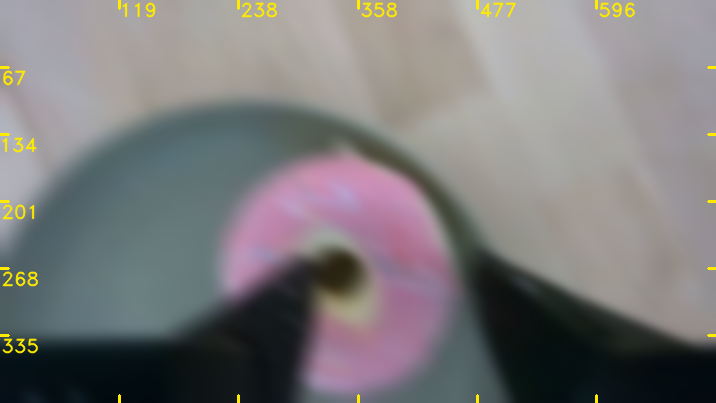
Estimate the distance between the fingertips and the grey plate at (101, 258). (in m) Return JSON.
{"result_m": 0.134}
